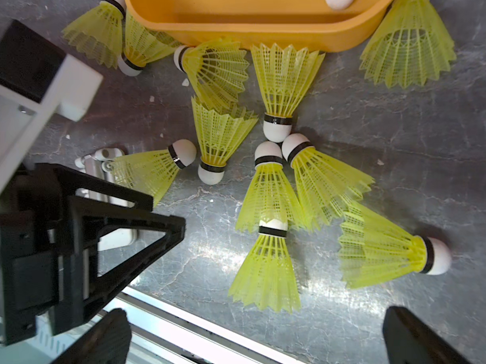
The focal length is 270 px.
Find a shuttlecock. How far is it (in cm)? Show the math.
Location: (407, 53)
Endpoints: (383, 19), (452, 60)
Apparent span = √((452 - 383)² + (60 - 19)²) = 80 px
Real span ≈ 5.7 cm
Depth = focal length · real span / apparent span = 270 · 5.7 / 80 = 19.2 cm
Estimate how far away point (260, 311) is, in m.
0.27
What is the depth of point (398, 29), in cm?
18.6
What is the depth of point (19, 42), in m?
0.14
